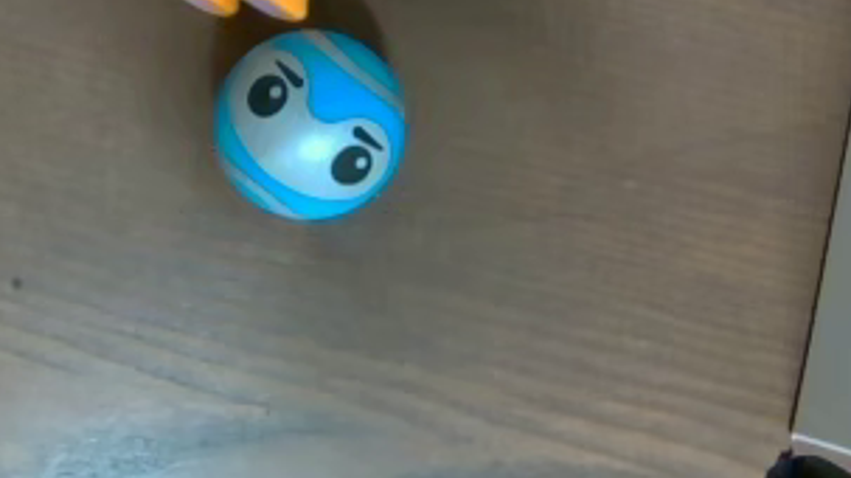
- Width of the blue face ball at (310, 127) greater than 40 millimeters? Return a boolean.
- True
